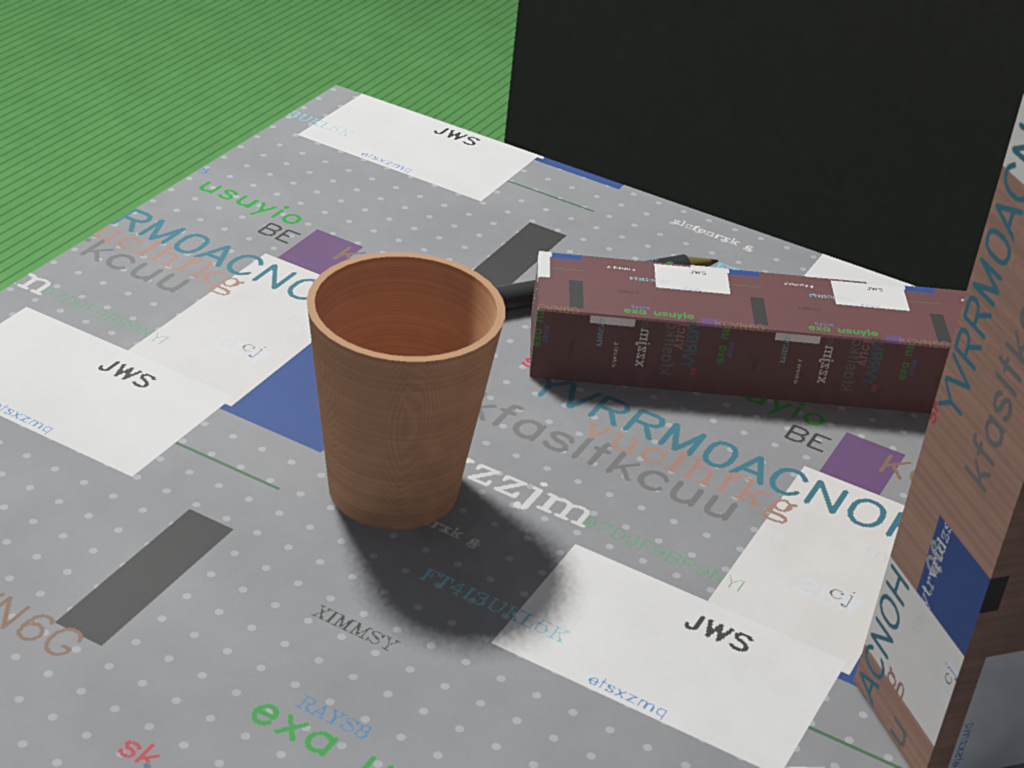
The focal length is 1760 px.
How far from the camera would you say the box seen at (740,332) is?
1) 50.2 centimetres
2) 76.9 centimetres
2)

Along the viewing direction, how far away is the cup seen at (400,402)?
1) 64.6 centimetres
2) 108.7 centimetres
1)

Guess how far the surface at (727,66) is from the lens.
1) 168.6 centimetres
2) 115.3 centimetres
2)

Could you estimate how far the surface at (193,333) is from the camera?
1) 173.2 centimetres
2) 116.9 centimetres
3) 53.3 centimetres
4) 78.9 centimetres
4)

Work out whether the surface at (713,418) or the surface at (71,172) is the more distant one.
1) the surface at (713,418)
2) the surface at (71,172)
2)

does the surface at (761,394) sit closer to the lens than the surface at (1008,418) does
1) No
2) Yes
1)

